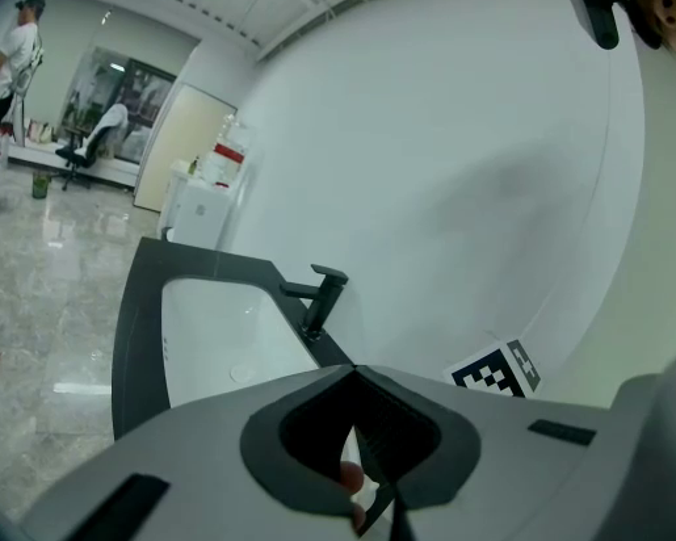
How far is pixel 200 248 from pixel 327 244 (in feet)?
1.413

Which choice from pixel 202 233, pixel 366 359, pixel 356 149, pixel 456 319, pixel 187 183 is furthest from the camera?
pixel 202 233

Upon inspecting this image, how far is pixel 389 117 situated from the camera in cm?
48.9

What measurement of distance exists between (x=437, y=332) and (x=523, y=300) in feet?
0.553

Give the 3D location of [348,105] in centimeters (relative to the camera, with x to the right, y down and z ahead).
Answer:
(3.2, -62.2, 61.9)

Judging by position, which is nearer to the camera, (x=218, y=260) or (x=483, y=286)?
(x=483, y=286)

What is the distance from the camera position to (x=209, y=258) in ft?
1.918

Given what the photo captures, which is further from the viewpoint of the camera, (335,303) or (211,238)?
(211,238)

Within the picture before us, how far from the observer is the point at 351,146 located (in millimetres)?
577

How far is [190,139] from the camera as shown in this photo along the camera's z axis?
196.8 cm

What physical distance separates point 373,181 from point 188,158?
286.6 centimetres

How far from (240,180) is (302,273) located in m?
0.992

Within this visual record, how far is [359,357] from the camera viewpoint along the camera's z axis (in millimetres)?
465

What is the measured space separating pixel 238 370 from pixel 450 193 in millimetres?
649

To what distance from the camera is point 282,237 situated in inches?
29.87

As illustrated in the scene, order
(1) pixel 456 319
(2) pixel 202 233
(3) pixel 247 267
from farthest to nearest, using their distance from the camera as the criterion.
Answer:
(2) pixel 202 233 > (3) pixel 247 267 > (1) pixel 456 319

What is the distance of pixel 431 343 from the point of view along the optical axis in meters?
0.358

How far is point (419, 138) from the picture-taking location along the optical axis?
1.379 ft

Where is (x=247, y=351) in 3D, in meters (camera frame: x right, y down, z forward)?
(-0.253, 0.224, 0.506)

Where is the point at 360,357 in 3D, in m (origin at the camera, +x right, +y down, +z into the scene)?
(0.053, 0.216, 0.462)

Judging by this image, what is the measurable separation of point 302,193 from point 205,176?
2.573 feet

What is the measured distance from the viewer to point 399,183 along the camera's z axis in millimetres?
447

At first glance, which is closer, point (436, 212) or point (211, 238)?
point (436, 212)
